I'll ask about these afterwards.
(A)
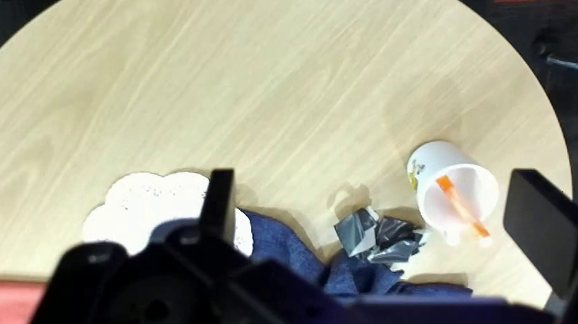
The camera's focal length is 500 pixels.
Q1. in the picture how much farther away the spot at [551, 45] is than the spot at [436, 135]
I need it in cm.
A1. approximately 74.3 cm

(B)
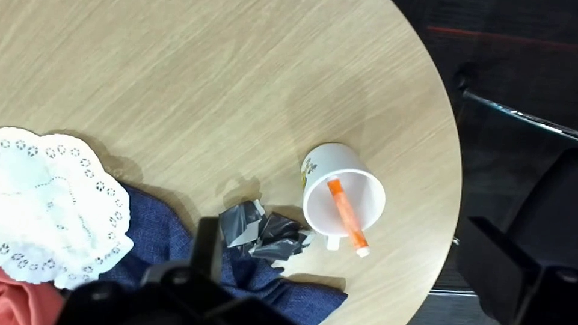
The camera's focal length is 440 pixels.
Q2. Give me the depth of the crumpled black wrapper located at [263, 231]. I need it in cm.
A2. approximately 59.2 cm

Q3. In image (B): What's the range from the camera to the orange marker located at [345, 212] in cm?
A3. approximately 52.6 cm

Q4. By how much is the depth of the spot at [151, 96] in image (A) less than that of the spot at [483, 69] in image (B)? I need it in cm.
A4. 75.9 cm

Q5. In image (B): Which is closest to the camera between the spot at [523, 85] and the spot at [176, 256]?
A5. the spot at [176, 256]

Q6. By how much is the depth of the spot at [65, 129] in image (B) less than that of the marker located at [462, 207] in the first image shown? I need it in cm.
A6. 11.5 cm

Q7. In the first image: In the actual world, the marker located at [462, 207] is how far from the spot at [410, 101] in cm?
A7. approximately 14.5 cm

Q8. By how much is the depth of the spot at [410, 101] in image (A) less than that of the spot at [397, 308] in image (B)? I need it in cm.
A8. 9.7 cm

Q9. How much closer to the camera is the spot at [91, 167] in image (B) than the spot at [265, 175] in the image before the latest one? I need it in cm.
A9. 13.9 cm

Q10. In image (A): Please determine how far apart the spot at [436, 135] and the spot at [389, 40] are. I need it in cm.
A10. approximately 14.9 cm

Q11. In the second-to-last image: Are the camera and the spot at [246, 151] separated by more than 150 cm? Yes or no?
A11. no

